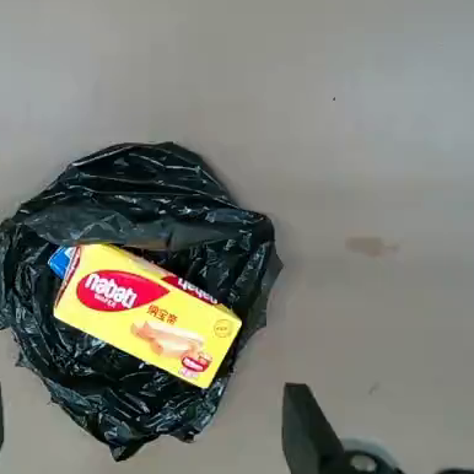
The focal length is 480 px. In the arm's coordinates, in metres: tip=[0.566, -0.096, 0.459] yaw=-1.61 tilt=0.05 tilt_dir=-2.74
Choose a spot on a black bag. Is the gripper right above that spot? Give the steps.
Black bag: pixel (152, 199)
Going straight down, the gripper lands at: (161, 230)
Error right in the picture: about -0.011 m
Error up in the picture: about 0.024 m
Picture right, in the arm's axes = (cos(yaw), sin(yaw)) = (cos(-1.61), sin(-1.61)) = (-0.039, -0.999)
Picture up, in the arm's axes = (-sin(yaw), cos(yaw)) = (0.999, -0.039)
Move = error right * picture right + error up * picture up = -0.011 * (-0.039, -0.999) + 0.024 * (0.999, -0.039) = (0.024, 0.010) m
Goal = tip + move = (0.566, -0.096) + (0.024, 0.010) = (0.590, -0.086) m
Distance to move = sqrt(0.024^2 + 0.010^2) = 0.026 m
Lined up (within 0.02 m)? 0.026 >= 0.02, so no
